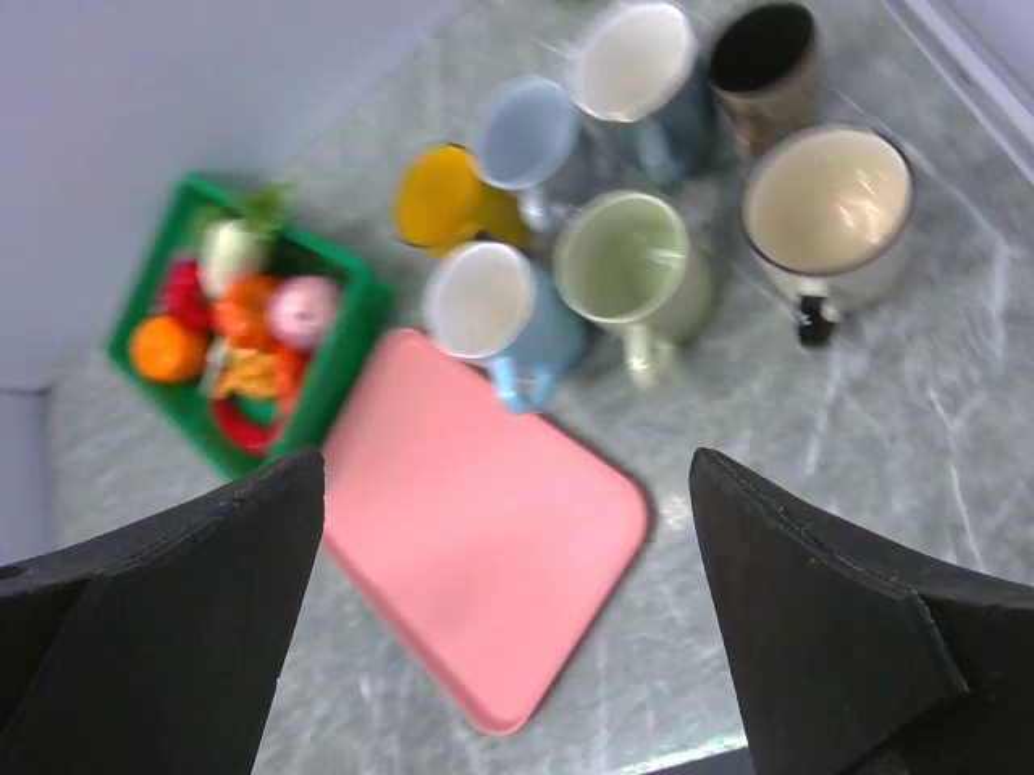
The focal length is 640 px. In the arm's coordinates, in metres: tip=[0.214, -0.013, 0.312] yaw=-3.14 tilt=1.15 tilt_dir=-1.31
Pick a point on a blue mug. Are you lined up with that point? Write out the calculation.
Blue mug: at (496, 314)
Where the gripper would land, going straight down: (770, 497)
Gap right in the image ≈ -0.149 m
Gap up in the image ≈ 0.121 m
Image right, in the arm's axes = (cos(yaw), sin(yaw)) = (cos(-3.14), sin(-3.14)) = (-1.000, -0.002)
Image up, in the arm's axes = (-sin(yaw), cos(yaw)) = (0.002, -1.000)
Move = gap right * image right + gap up * image up = -0.149 * (-1.000, -0.002) + 0.121 * (0.002, -1.000) = (0.149, -0.121) m
Target = tip + move = (0.214, -0.013) + (0.149, -0.121) = (0.363, -0.134) m
Length of the move = sqrt(0.149^2 + (-0.121)^2) = 0.192 m
Lined up (within 0.02 m)? 0.192 >= 0.02, so no
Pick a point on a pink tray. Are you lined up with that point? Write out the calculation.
Pink tray: at (487, 536)
Where the gripper would land, going straight down: (770, 497)
Gap right in the image ≈ -0.220 m
Gap up in the image ≈ -0.029 m
Image right, in the arm's axes = (cos(yaw), sin(yaw)) = (cos(-3.14), sin(-3.14)) = (-1.000, -0.002)
Image up, in the arm's axes = (-sin(yaw), cos(yaw)) = (0.002, -1.000)
Move = gap right * image right + gap up * image up = -0.220 * (-1.000, -0.002) + (-0.029) * (0.002, -1.000) = (0.220, 0.029) m
Target = tip + move = (0.214, -0.013) + (0.220, 0.029) = (0.434, 0.016) m
Length of the move = sqrt(0.220^2 + 0.029^2) = 0.222 m
Lined up (within 0.02 m)? 0.222 >= 0.02, so no
